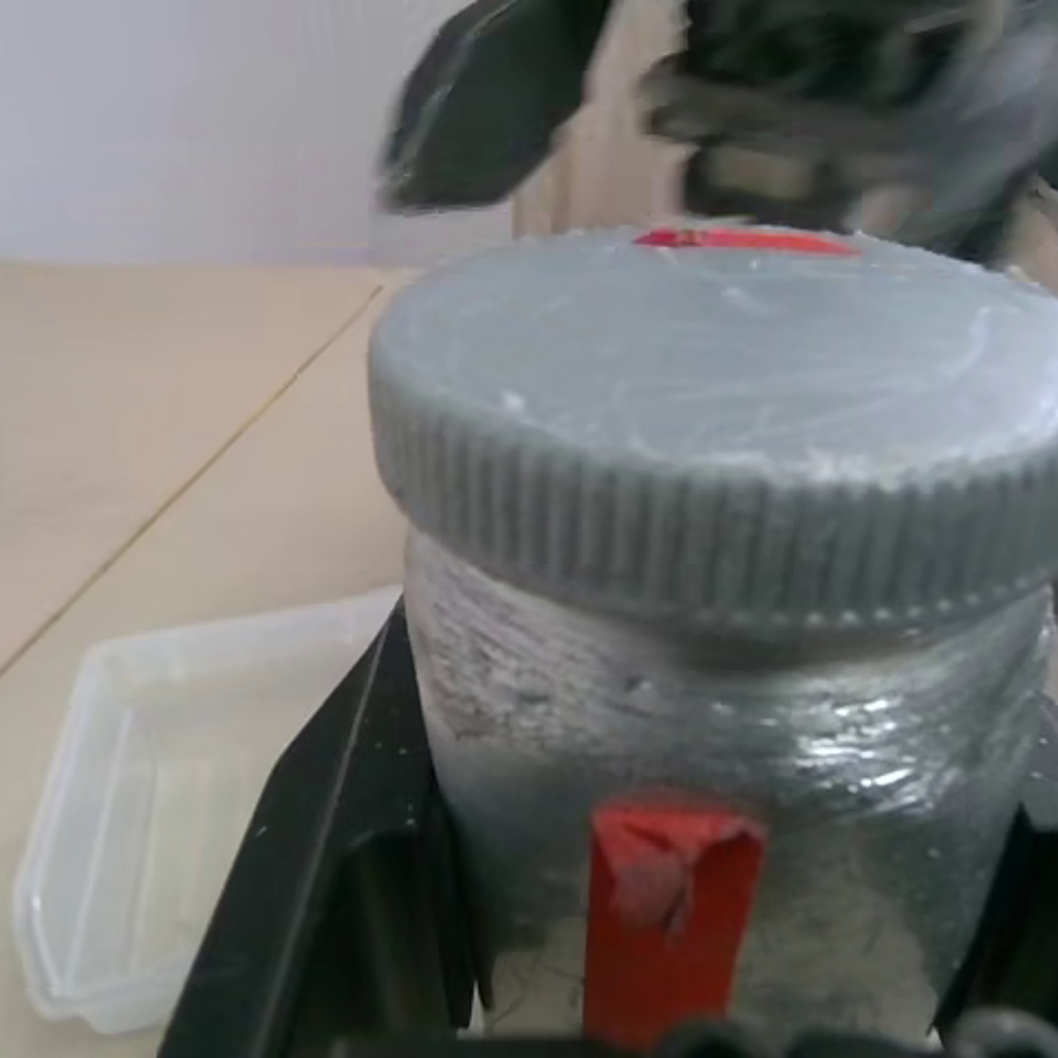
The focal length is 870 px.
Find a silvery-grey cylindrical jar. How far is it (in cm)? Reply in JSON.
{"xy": [748, 508], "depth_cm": 4.9}
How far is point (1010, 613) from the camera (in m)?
0.06
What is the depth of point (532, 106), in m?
0.12
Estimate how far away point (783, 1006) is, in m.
0.06
